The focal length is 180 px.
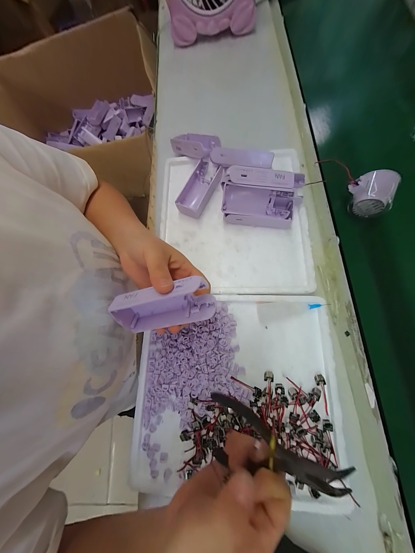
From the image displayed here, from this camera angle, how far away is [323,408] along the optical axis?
23.6 cm

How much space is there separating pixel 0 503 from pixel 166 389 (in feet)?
0.511

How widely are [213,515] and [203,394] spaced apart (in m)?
0.133

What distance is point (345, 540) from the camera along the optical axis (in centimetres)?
21.4

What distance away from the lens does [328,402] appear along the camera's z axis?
9.31 inches

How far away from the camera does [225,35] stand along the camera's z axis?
45.0cm

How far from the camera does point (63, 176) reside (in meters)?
0.245

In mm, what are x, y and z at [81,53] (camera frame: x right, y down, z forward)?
(-441, -779, 624)

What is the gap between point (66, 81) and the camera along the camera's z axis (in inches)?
26.70

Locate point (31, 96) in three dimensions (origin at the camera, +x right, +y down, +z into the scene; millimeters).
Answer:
(-662, -676, 670)

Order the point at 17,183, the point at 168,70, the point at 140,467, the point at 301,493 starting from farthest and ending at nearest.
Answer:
1. the point at 168,70
2. the point at 140,467
3. the point at 301,493
4. the point at 17,183

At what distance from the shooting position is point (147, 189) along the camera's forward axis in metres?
0.505

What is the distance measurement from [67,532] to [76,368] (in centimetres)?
21.8

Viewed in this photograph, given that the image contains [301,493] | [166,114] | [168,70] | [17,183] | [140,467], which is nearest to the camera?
[17,183]

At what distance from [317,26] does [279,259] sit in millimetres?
1210

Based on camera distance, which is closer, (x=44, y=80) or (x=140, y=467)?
(x=140, y=467)

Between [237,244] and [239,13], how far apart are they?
590 mm

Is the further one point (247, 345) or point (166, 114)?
point (166, 114)

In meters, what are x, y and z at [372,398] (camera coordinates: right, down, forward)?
(0.231, 0.171, 0.250)

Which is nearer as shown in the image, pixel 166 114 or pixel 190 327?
pixel 190 327

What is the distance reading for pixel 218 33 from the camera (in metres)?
0.441

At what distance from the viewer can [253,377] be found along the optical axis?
0.253m

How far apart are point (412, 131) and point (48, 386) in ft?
2.305
